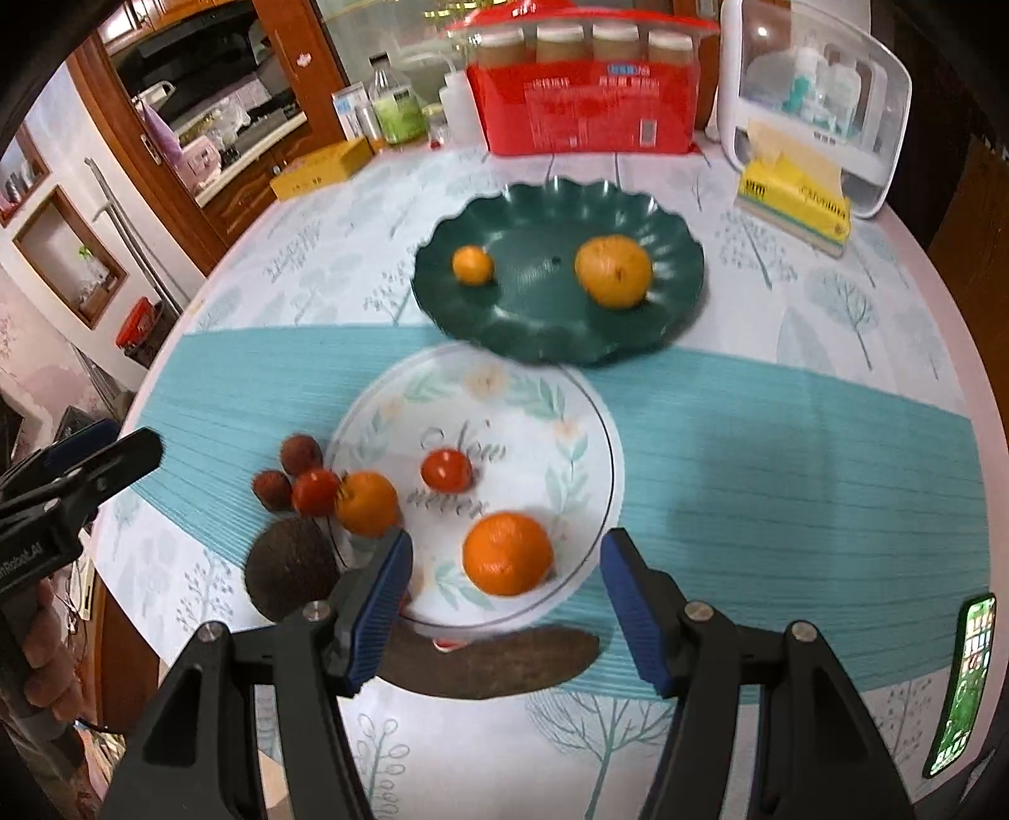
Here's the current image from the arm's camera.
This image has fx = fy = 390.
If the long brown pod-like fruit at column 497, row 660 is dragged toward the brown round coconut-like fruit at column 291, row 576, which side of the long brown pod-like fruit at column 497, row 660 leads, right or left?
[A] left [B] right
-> [A] left
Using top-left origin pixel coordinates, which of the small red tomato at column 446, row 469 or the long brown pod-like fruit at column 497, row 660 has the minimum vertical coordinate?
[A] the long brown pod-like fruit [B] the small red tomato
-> [B] the small red tomato
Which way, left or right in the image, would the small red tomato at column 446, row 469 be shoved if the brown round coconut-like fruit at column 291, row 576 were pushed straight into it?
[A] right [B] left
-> [A] right
